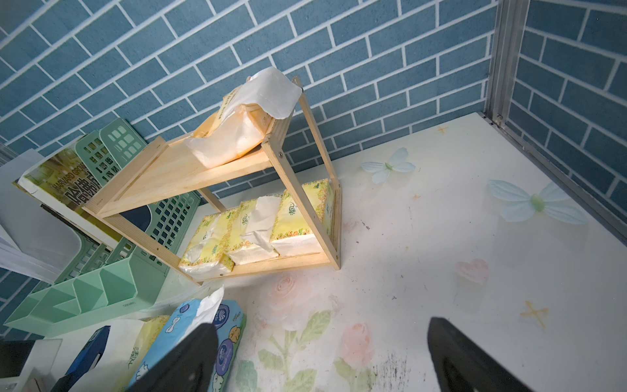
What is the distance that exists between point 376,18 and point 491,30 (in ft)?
0.730

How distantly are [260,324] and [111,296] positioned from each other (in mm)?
377

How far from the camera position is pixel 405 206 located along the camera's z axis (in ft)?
1.324

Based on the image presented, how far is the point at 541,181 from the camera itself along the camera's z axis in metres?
0.341

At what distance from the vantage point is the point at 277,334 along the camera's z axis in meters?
0.335

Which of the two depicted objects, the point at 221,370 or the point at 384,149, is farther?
the point at 384,149

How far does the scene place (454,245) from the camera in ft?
1.072

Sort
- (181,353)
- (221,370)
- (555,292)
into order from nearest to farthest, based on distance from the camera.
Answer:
(181,353) → (555,292) → (221,370)

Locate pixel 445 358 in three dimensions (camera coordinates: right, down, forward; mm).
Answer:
(47, 53, 81)

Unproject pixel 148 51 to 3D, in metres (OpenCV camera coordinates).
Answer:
(-0.340, -0.284, 0.443)

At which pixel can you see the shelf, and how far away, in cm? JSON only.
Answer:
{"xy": [190, 170], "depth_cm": 29.5}

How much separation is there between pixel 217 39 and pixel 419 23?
38.2 centimetres

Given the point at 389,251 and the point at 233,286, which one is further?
the point at 233,286

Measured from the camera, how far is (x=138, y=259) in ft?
1.566

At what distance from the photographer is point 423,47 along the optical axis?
1.424ft

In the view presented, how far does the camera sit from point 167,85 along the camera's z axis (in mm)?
487

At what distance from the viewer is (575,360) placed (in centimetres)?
21.2

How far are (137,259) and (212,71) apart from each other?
1.338 ft
